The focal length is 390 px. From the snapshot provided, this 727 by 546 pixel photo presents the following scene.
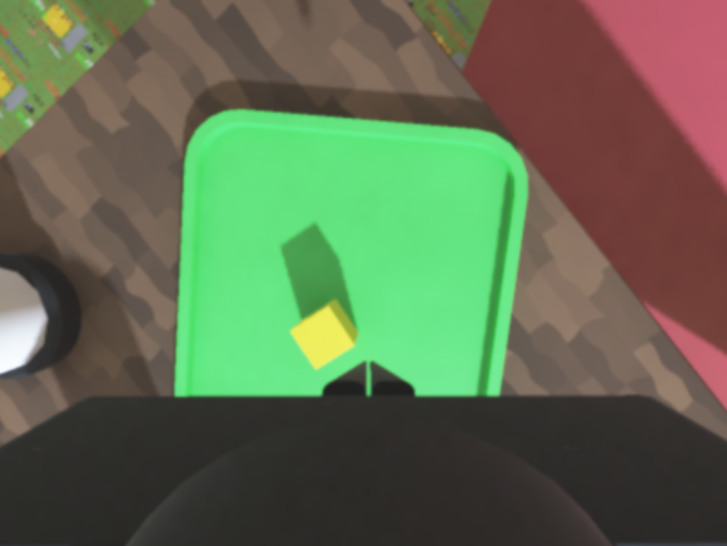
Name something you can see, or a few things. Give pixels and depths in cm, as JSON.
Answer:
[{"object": "tray", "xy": [350, 242], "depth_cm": 26.5}, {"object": "cube", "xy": [325, 334], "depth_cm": 24.3}]

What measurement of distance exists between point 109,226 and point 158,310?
69mm

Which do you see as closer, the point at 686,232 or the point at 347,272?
the point at 347,272

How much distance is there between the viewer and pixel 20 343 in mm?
253

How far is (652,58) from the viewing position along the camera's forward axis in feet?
1.767

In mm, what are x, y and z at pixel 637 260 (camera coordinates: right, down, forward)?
(689, -31, 970)

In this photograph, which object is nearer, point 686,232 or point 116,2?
point 686,232

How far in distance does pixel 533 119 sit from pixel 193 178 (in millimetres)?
904

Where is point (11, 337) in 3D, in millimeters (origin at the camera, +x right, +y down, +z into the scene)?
(-220, 40, 246)

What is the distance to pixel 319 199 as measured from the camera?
264 millimetres

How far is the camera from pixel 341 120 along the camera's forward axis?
248 mm

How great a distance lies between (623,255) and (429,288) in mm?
989

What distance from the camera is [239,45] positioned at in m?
0.261

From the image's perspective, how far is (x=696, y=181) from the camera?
0.622m

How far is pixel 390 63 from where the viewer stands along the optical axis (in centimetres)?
25.4

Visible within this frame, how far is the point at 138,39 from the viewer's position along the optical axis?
266mm

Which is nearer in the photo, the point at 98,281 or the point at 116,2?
the point at 98,281

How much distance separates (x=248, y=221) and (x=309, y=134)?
7.2 cm
